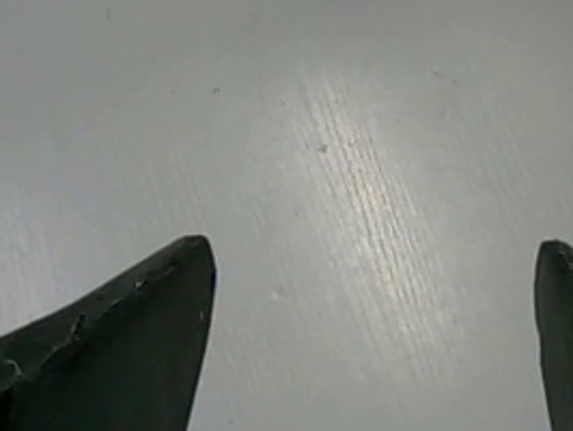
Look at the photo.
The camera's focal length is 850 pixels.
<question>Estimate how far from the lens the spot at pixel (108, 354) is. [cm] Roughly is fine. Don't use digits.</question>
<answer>eleven centimetres</answer>
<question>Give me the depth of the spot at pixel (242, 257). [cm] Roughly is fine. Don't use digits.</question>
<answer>forty centimetres</answer>
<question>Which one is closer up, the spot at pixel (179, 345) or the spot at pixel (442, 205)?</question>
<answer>the spot at pixel (179, 345)</answer>
